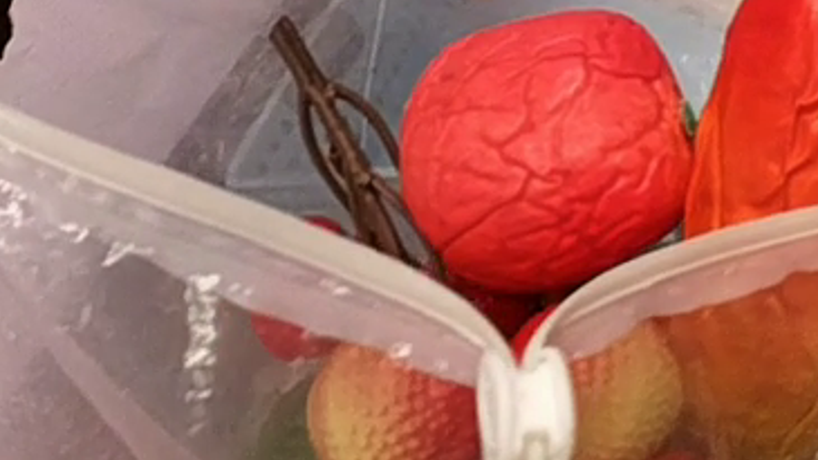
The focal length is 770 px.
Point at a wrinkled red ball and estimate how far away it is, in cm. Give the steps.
Location: (545, 126)
Opposite edges: (402, 177), (685, 130)
Size in pixels = sqrt((685 - 402)**2 + (177 - 130)**2) = 287 px
Real size ~ 6.0 cm
Depth = focal length * real size / size in pixels = 770 * 6.0 / 287 = 16.1 cm
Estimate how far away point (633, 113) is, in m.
0.147
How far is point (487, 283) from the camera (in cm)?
16.1
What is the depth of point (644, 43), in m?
0.157
